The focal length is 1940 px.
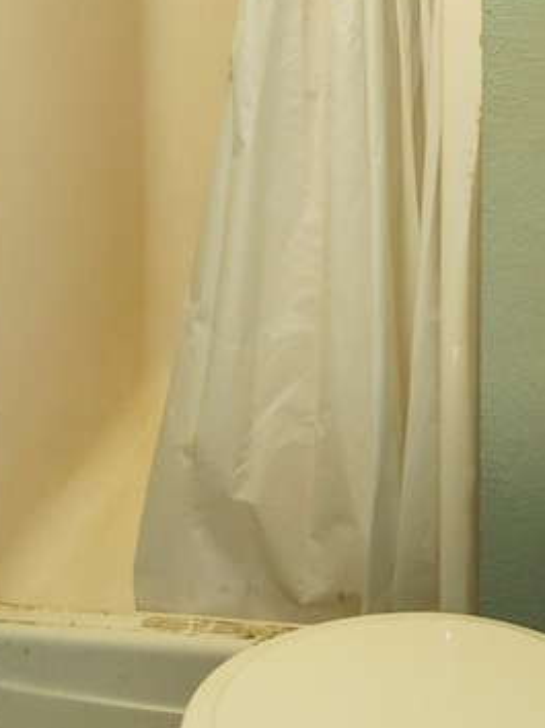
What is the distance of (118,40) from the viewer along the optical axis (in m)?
3.04

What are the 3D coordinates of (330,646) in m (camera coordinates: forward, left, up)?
(1.81, -0.05, -0.26)

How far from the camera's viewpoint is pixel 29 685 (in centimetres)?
248

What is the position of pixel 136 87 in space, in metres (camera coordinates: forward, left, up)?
(3.20, 0.22, 0.46)

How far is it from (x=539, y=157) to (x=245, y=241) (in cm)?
50

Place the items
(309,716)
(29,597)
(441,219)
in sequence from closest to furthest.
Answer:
(309,716) < (441,219) < (29,597)

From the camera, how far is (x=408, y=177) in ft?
7.64

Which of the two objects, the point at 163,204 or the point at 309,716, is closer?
the point at 309,716

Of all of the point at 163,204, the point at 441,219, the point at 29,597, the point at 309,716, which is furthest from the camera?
the point at 163,204

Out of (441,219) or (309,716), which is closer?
(309,716)

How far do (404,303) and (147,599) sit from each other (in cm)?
51

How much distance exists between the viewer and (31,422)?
2.70m

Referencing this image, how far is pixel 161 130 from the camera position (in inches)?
128

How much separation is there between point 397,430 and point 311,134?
14.7 inches

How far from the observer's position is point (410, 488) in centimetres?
232

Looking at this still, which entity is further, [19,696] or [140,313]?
[140,313]

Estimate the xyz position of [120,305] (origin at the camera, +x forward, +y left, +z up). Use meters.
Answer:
(3.15, 0.25, 0.09)

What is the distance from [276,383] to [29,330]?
1.38 ft

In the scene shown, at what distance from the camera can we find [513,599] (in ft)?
6.89

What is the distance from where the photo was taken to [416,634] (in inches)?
71.8

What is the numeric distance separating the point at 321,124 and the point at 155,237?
990 mm

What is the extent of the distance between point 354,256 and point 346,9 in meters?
0.30

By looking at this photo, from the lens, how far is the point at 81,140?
9.44 ft
